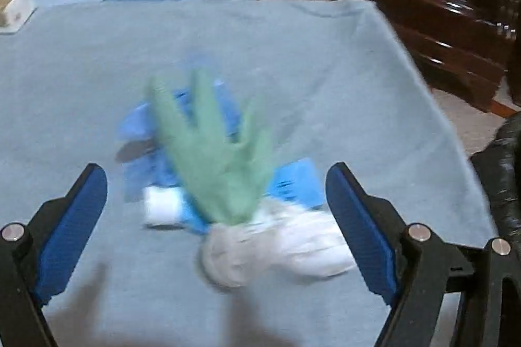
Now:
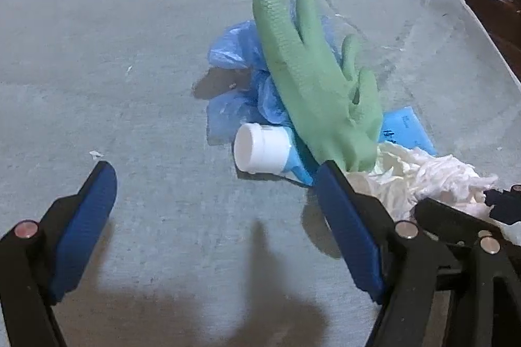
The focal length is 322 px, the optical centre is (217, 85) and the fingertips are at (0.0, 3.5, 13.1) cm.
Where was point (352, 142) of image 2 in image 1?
[227, 201]
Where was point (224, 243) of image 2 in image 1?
[132, 279]
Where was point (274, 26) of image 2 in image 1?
[162, 107]
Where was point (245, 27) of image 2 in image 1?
[146, 105]
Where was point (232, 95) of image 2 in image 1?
[144, 159]
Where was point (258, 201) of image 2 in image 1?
[161, 247]
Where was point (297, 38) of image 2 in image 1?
[184, 114]
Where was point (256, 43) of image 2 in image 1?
[153, 119]
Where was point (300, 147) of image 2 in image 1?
[192, 203]
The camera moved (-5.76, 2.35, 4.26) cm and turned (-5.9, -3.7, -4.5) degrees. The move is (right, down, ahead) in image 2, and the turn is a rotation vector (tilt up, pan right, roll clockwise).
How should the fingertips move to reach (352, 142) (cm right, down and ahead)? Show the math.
Same point in image 1: (227, 201)
Lens distortion: too large to triangulate
Estimated depth ≈ 16.0 cm
Right of the camera ≈ 7.3 cm
Down from the camera ≈ 3.1 cm
Offset = (right, down, depth) - fingertips = (7.3, 3.1, 16.0) - (0.0, 3.5, 13.1) = (7.3, -0.4, 2.9) cm
Would closing now pinch that exact spot? no
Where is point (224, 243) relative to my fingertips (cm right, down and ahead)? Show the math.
Same point in image 1: (132, 279)
Lens distortion: too large to triangulate
Estimated depth ≈ 15.4 cm
Right of the camera ≈ 0.4 cm
Down from the camera ≈ 8.3 cm
Offset = (right, down, depth) - fingertips = (0.4, 8.3, 15.4) - (0.0, 3.5, 13.1) = (0.4, 4.8, 2.3) cm
Would closing now pinch that exact spot? no
